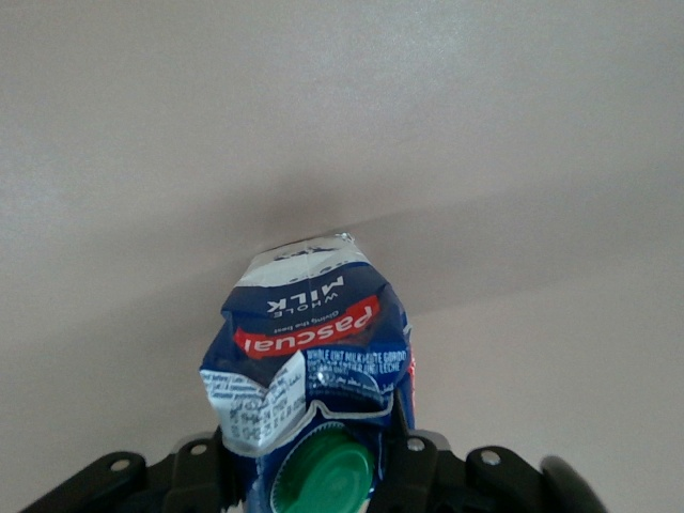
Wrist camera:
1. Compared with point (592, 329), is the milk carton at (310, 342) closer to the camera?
Yes.
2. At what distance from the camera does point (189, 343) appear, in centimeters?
Around 31.5 cm.
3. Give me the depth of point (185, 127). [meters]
Maybe 0.269 m.
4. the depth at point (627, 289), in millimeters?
Its depth is about 304 mm.
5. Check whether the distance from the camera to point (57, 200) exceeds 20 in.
No.
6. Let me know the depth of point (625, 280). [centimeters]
Roughly 30.2 cm from the viewpoint.
